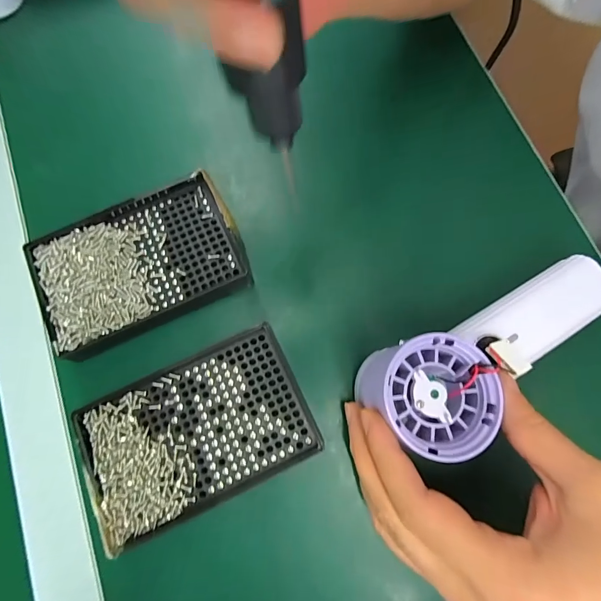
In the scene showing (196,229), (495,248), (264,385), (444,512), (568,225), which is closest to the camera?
(444,512)

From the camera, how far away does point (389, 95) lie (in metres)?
0.31

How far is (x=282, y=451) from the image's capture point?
0.722 ft

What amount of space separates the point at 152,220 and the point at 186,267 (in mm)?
46

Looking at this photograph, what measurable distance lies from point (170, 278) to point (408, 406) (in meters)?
0.17

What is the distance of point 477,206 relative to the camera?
340 millimetres

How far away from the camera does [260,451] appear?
22.0cm

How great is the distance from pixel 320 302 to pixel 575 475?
0.27m

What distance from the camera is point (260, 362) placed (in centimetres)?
23.3

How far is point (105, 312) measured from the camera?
0.24m

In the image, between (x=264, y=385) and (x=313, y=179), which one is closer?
(x=264, y=385)

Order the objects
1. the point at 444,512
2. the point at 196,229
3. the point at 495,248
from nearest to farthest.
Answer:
1. the point at 444,512
2. the point at 196,229
3. the point at 495,248

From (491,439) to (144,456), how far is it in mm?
197

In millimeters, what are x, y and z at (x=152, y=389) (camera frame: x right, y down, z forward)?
(-97, 58, 230)

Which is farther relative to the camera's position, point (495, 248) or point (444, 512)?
point (495, 248)

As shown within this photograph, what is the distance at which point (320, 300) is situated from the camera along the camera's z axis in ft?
1.29

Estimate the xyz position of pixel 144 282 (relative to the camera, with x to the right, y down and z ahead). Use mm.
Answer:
(-109, -13, 246)

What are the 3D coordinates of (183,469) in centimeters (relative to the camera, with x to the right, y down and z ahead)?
(-7.2, 10.5, 21.8)

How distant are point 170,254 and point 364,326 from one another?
0.729 feet

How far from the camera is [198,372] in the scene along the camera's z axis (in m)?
0.23

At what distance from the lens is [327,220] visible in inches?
14.72

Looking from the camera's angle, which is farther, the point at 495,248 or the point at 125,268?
the point at 495,248

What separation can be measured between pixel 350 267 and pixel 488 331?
0.20 metres
